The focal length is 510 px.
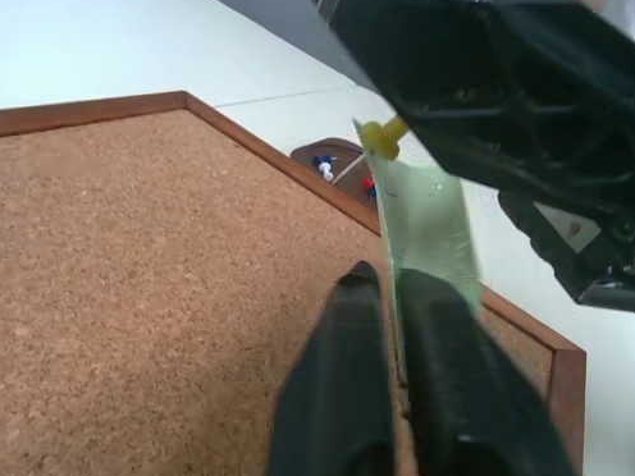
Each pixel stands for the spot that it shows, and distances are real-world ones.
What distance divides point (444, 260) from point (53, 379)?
0.362 feet

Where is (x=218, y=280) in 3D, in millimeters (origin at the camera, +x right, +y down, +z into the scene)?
(-39, 17, 200)

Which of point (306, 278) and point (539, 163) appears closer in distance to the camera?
point (539, 163)

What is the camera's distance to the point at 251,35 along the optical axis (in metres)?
0.589

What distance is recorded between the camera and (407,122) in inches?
2.65

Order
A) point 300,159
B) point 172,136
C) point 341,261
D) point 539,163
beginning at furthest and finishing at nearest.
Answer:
point 300,159, point 172,136, point 341,261, point 539,163

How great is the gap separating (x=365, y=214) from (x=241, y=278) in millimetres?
110

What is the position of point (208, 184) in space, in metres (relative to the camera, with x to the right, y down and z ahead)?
(-0.054, -0.026, 0.256)

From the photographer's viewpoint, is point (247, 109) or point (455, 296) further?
point (247, 109)

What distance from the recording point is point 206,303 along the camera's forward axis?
0.616 ft

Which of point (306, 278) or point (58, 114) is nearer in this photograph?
point (306, 278)

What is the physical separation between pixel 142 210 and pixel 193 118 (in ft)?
0.368

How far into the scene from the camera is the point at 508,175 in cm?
7.3

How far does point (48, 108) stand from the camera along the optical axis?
0.250 metres

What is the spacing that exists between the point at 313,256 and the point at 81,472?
13.8 centimetres

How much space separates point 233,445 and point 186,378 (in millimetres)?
26

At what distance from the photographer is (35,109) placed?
0.803ft

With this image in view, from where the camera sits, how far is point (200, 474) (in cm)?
13.5

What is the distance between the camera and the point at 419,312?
0.252 ft

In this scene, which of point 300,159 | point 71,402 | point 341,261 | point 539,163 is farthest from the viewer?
point 300,159

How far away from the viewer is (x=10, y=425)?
12.7 cm

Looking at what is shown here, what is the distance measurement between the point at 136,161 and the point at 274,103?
8.05 inches

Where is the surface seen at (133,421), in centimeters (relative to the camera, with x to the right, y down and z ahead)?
(-5.0, 5.0, 14.0)
